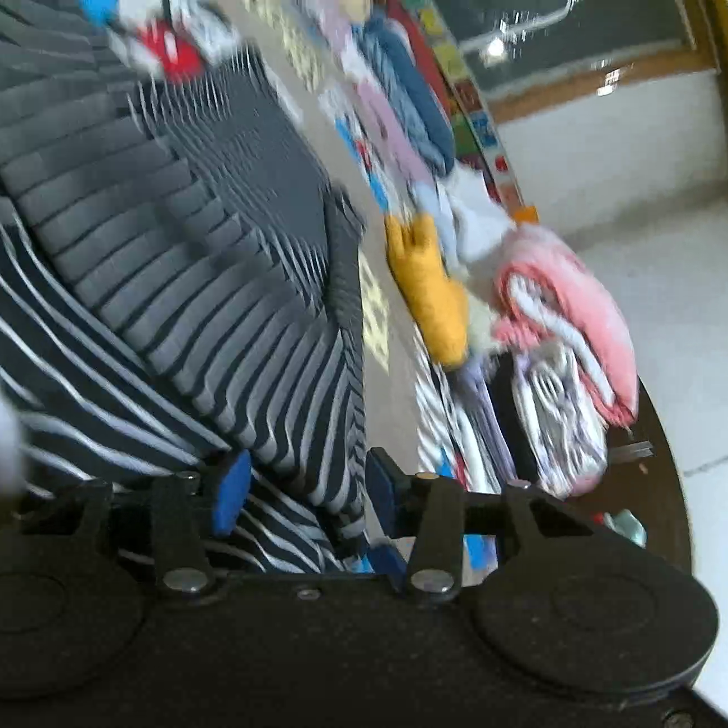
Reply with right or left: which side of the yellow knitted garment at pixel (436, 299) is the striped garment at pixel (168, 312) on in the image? Left.
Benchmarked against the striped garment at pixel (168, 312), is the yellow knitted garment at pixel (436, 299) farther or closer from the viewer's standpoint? Farther.
